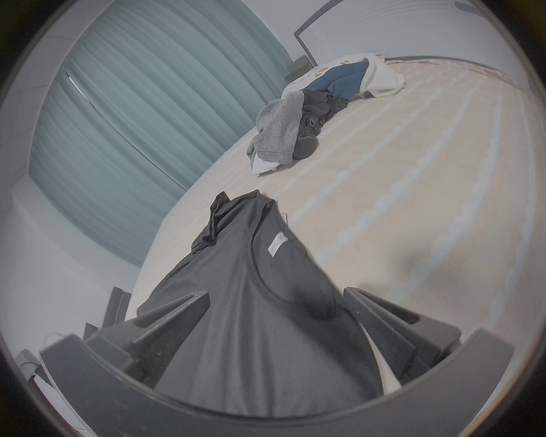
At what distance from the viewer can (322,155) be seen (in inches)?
10.48

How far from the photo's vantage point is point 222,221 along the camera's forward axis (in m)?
0.31

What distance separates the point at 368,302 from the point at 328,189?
0.561 ft

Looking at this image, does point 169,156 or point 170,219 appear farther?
point 169,156

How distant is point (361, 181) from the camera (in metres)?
0.18

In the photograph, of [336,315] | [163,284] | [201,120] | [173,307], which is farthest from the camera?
[201,120]

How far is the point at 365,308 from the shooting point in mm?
62

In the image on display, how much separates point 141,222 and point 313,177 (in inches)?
83.98

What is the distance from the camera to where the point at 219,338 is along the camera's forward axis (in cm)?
15.9

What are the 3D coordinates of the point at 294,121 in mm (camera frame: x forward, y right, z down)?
(288, 47, -213)

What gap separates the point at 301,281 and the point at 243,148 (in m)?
0.76

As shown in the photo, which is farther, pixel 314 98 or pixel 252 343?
pixel 314 98

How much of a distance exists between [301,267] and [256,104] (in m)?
1.56

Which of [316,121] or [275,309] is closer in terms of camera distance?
[275,309]

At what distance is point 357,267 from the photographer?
126mm

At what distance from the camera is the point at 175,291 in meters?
0.29

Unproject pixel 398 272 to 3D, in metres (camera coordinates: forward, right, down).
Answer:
(0.099, 0.109, 0.046)

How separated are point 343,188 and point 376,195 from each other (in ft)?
0.16

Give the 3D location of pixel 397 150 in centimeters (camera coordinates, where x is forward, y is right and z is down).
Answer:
(16.2, 18.2, -9.8)

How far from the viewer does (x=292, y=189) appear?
261 millimetres

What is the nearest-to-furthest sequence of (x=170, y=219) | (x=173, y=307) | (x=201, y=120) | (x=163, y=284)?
(x=173, y=307), (x=163, y=284), (x=170, y=219), (x=201, y=120)

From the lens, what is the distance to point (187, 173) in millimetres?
1361

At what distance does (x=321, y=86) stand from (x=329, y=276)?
483 mm
